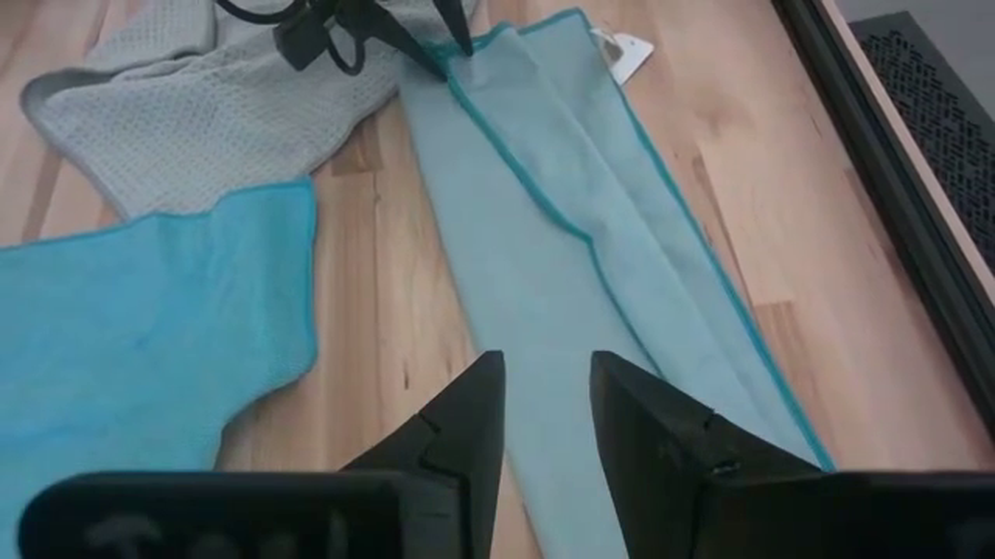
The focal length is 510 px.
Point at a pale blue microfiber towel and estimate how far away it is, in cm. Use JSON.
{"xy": [588, 274], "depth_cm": 31.8}
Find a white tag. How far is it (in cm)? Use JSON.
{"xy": [627, 52], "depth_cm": 38.8}
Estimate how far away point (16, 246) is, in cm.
36.4
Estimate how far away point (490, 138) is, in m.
0.37
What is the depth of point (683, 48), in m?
0.39
